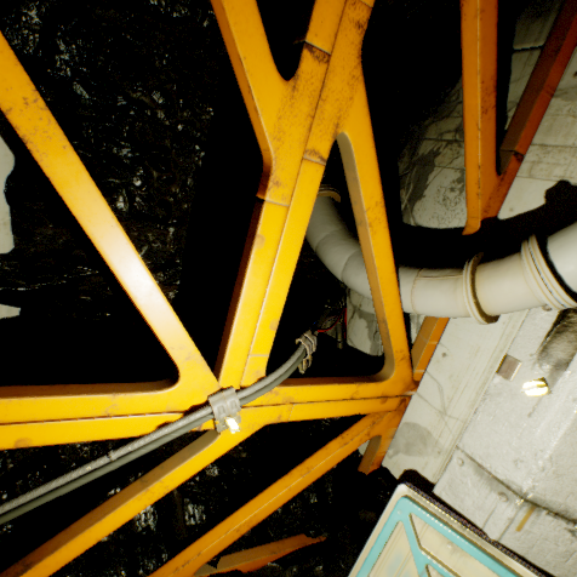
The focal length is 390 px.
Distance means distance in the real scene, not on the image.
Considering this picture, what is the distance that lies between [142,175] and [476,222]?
10.7 ft

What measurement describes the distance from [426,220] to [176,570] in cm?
466

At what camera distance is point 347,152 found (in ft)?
9.79

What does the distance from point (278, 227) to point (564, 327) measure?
7.77 feet

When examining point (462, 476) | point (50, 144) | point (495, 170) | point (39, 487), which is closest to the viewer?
point (50, 144)

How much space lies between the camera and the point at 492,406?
11.2 feet

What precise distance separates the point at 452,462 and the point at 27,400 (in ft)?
11.8

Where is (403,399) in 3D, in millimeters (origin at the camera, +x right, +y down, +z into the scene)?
(1296, 1287, 4467)

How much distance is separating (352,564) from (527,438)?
2.85 meters

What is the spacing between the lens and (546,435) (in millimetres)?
3071

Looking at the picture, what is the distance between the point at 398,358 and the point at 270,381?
1.57 metres

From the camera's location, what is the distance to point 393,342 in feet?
13.0

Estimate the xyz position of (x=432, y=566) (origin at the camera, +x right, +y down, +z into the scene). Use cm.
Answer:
(120, 235, 316)

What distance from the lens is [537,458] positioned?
3.09 metres

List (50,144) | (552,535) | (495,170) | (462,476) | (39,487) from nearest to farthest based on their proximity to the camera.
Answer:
(50,144), (39,487), (552,535), (462,476), (495,170)

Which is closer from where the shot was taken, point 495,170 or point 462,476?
point 462,476

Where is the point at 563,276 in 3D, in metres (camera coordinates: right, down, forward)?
(1.92, -0.06, 2.93)

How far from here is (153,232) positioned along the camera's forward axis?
4.03 metres

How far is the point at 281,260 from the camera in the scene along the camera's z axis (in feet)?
9.61

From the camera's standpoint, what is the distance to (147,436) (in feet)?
9.06

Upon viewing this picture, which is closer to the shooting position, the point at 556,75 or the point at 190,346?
the point at 190,346

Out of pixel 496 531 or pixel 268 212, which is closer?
pixel 268 212

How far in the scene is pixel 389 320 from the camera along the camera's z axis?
3822 mm
